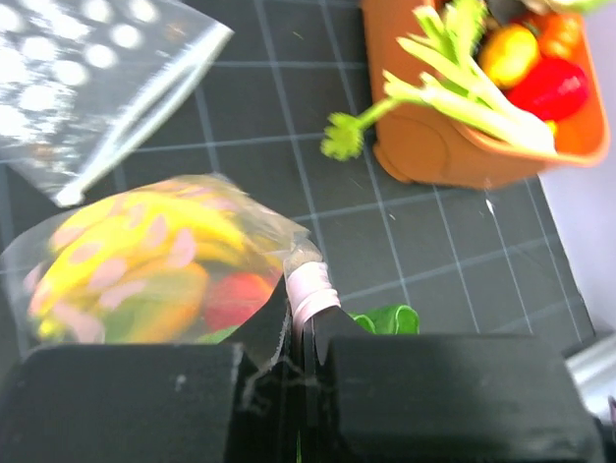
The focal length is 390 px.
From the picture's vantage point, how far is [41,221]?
37.3 centimetres

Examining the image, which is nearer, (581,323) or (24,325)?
(24,325)

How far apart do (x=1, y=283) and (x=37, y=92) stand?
0.637 ft

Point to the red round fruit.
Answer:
[236,297]

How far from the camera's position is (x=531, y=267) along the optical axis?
61.7 centimetres

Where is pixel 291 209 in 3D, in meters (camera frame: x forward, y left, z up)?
(0.478, 0.021, 0.027)

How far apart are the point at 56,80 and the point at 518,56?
0.549 meters

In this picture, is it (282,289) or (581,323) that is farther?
(581,323)

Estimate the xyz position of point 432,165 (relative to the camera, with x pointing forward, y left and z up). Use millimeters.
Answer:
(476, -154, 81)

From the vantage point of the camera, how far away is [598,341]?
634 mm

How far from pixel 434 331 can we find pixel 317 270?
450mm

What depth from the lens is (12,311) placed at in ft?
1.141

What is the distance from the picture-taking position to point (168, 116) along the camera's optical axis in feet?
1.460

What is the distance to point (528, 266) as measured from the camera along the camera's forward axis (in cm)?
61.5

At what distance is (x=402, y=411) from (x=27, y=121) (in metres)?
0.471

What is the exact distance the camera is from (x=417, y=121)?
0.442 m

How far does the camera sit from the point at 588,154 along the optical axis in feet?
1.559

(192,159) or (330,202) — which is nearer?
(192,159)
